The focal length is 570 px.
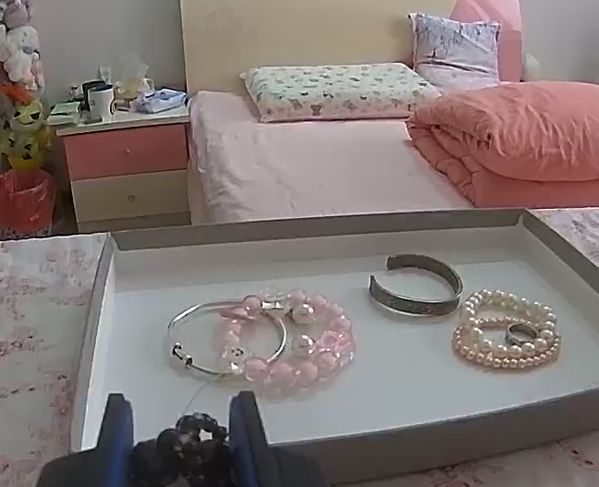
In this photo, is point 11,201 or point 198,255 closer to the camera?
point 198,255

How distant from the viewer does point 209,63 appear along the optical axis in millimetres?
2103

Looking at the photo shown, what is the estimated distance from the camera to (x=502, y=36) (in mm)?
2292

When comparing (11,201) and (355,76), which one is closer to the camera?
(11,201)

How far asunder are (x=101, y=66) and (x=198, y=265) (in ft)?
6.457

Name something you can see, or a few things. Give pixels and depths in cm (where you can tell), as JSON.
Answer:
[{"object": "grey tray", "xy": [508, 424], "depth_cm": 23.5}, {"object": "silver bangle", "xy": [213, 332]}]

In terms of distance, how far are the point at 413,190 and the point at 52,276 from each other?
3.587 feet

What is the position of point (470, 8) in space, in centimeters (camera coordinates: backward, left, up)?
(-224.2, -77.5, 100.2)

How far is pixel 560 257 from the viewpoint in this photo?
39.1cm

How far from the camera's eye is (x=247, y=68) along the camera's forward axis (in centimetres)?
214.2

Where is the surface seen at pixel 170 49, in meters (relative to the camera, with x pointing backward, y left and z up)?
(-2.122, 0.486, 0.776)

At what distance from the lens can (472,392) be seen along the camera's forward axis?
0.956 ft

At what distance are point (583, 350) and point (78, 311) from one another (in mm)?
327

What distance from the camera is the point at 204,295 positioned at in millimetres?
366

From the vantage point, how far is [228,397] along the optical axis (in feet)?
0.924

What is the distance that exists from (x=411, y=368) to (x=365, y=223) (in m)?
0.135

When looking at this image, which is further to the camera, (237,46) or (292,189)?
(237,46)

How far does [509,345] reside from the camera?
32.7cm
